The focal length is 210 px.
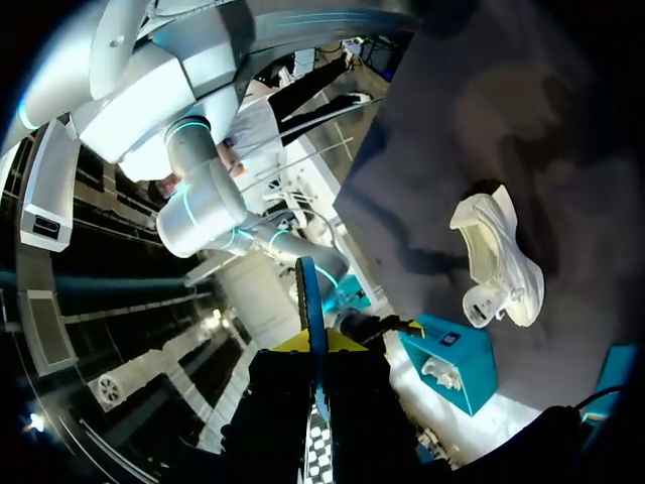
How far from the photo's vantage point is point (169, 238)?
330mm

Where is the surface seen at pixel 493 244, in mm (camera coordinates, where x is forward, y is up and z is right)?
(262, 4, 278)

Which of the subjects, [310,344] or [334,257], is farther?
[334,257]

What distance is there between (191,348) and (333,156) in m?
5.66

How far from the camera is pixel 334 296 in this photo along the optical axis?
0.55 m

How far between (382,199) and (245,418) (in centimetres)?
67.6

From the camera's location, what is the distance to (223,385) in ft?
15.69

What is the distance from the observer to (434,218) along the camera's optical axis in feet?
1.54

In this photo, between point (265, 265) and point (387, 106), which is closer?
point (387, 106)

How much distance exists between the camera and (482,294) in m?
0.27

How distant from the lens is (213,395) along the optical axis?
163.13 inches

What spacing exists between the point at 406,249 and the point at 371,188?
0.24m

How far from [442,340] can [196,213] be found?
72.7cm

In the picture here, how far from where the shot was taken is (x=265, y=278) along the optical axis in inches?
270.47

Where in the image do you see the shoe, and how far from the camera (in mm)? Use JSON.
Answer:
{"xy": [499, 262], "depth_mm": 231}

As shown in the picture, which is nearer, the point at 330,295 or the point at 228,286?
the point at 330,295

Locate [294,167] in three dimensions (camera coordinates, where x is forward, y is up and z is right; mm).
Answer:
(3557, 1389, -459)

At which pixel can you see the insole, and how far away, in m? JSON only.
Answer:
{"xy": [310, 303], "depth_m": 0.101}

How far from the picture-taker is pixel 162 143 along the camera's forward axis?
0.38 metres
